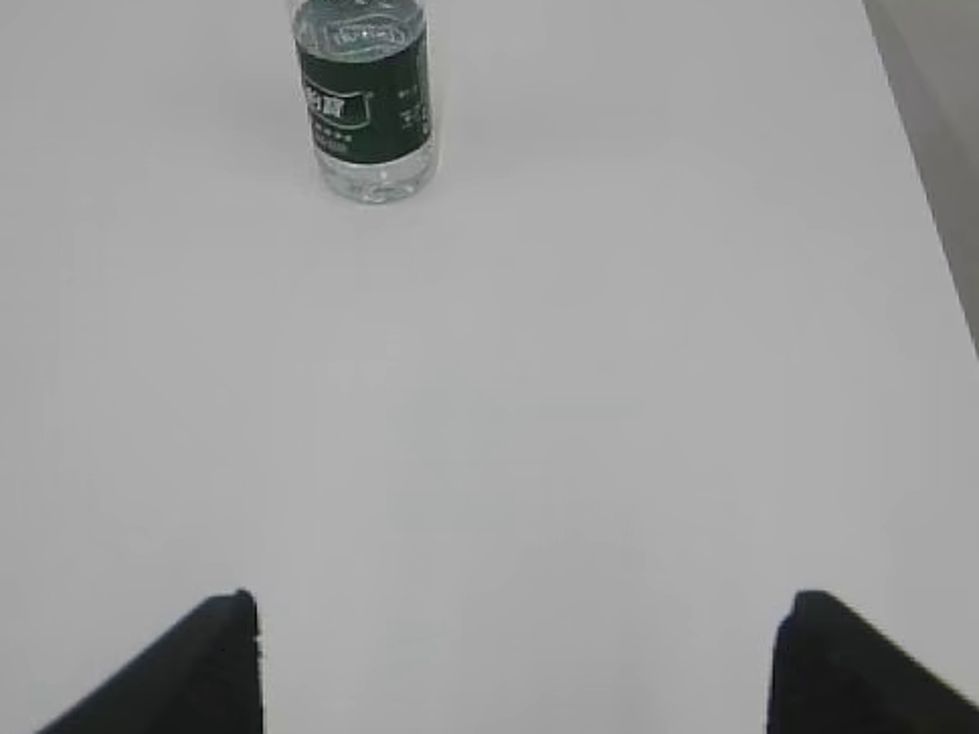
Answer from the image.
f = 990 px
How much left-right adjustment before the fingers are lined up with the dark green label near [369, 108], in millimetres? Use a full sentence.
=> Seen from the wrist camera, the dark green label near [369, 108] is offset from the fingertips by 55 millimetres to the left.
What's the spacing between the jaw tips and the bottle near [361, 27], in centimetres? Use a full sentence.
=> Distance from the claw tips to the bottle near [361, 27] is estimated at 35.5 centimetres.
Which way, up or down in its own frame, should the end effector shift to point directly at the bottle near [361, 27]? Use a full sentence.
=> In gripper coordinates, the vertical direction toward the bottle near [361, 27] is up.
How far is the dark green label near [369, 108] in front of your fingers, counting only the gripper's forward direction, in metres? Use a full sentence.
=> To be level with the dark green label near [369, 108], the gripper must still advance 0.358 metres.
